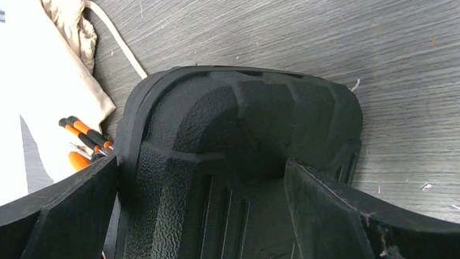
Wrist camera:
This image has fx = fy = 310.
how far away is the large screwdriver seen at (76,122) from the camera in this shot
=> 0.454m
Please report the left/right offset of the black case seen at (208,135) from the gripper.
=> 0.003m right
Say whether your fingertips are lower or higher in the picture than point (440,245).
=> higher
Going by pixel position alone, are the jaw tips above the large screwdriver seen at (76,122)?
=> no
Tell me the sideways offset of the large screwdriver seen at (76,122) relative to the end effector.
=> 0.189m left
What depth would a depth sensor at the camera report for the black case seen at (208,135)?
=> 0.113m
